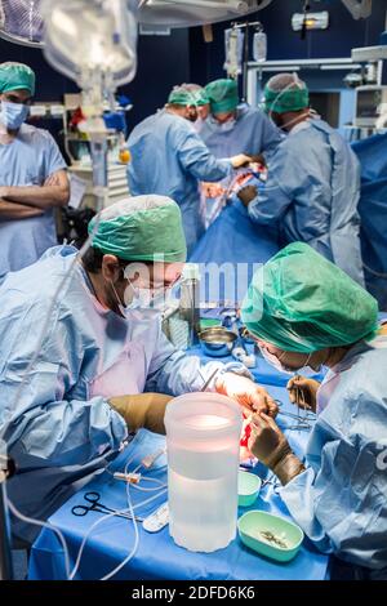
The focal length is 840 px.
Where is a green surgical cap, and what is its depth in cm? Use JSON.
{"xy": [307, 303], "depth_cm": 143.8}
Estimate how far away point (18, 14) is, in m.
1.603
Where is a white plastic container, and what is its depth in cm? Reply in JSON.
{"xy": [203, 469], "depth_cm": 135.1}
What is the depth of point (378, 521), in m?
1.346
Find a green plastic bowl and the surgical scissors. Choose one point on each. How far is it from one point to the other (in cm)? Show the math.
Green plastic bowl: at (275, 529), depth ≈ 140.8 cm
Surgical scissors: at (98, 507), depth ≈ 146.2 cm
Offset across the image ≈ 30.5 cm
Depth offset = 146.2 - 140.8 = 5.4 cm
Total distance = sqrt(offset across the image^2 + depth offset^2) = sqrt(30.5^2 + 5.4^2) = 31.0 cm
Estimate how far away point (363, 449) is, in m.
1.350
